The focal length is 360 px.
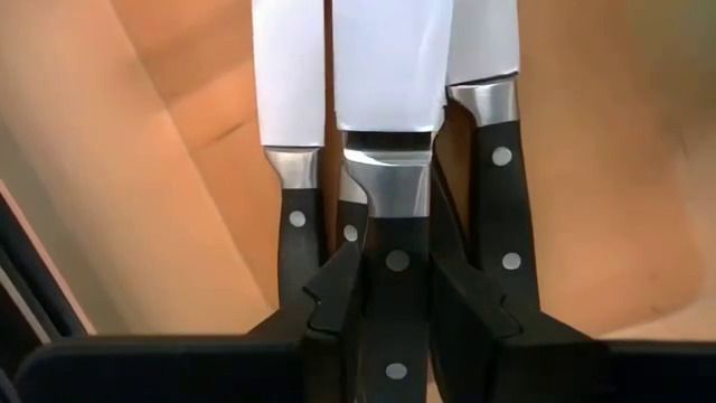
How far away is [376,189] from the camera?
3.27 inches

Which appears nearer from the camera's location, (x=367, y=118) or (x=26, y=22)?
(x=367, y=118)

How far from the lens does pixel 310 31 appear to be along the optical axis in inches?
4.75

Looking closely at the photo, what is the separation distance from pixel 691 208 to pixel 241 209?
16.8 cm

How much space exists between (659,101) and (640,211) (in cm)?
3.8

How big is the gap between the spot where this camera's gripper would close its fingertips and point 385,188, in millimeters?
35

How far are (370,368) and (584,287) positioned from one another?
95mm

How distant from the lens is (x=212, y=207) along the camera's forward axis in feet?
0.50

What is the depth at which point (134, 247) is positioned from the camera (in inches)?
6.22

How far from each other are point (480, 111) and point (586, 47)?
0.04 m

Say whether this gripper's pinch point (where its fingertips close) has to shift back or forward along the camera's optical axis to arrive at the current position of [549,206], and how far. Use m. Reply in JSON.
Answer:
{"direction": "forward", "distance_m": 0.023}

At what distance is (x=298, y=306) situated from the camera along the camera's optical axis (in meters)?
0.07

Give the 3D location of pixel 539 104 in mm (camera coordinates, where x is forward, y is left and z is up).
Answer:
(125, -62, 34)

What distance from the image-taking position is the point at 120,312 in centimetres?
16.6

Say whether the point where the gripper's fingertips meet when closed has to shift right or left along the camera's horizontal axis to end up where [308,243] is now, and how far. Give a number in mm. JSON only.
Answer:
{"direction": "left", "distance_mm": 29}

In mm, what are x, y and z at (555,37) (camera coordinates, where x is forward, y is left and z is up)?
(119, -65, 55)

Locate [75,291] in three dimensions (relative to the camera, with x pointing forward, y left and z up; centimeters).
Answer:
(16.8, 13.4, -4.1)

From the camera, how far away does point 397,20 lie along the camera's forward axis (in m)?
0.07

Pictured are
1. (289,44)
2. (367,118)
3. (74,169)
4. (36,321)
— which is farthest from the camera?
(36,321)

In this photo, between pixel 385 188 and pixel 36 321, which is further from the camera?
pixel 36 321

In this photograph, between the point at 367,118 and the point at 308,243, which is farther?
the point at 308,243

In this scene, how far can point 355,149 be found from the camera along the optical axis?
8.3cm

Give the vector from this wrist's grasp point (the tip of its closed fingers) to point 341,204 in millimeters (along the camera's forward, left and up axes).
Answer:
(16, 17, 19)

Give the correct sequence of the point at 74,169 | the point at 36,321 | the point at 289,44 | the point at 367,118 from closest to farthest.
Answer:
the point at 367,118 < the point at 289,44 < the point at 74,169 < the point at 36,321

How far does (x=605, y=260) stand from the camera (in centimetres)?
13.5

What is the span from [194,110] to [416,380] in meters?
0.13

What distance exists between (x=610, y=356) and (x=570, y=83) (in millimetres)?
113
